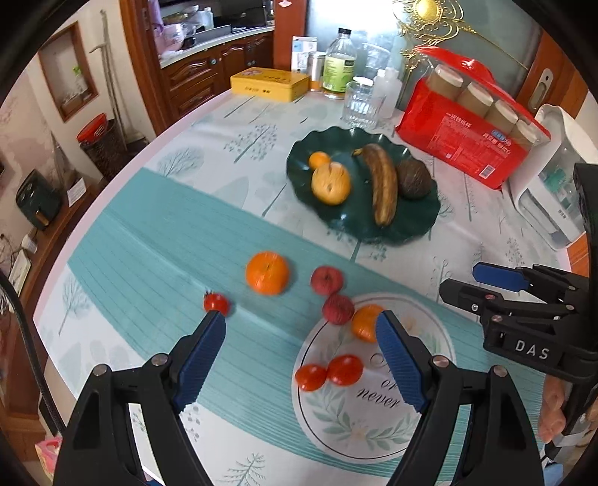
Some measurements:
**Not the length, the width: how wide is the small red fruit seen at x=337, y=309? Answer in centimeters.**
approximately 3.1 cm

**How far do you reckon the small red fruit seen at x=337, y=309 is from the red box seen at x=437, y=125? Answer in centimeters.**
approximately 38.9 cm

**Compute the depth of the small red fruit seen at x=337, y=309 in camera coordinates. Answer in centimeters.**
approximately 22.0 cm

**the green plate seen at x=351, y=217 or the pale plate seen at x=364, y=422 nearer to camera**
the pale plate

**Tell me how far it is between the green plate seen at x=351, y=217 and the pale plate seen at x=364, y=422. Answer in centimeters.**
approximately 25.0 cm

